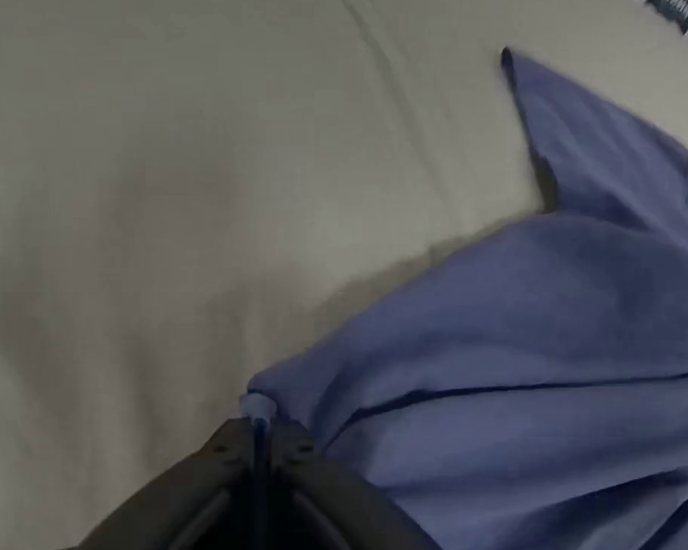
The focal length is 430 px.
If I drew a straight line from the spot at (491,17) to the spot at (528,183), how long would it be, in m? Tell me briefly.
0.178 m or so.

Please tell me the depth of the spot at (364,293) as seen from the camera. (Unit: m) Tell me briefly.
I'd say 0.165 m.

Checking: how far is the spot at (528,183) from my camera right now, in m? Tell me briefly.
That's 0.225 m.

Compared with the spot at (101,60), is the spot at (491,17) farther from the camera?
Yep

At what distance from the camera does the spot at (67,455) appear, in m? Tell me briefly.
Depth: 0.109 m.

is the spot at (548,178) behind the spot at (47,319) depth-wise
Yep

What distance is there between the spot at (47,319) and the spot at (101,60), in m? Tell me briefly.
Around 0.127 m, point to point.

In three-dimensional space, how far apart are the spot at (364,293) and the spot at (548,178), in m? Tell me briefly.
About 0.148 m.

